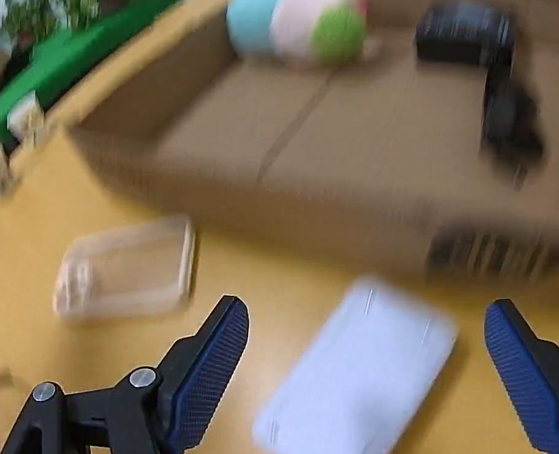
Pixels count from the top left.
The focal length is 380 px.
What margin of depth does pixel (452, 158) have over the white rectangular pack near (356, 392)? About 95 mm.
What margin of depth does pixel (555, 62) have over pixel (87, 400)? About 223 mm.
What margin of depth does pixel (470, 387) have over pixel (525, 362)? About 97 mm.
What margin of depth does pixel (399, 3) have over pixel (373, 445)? About 234 mm.
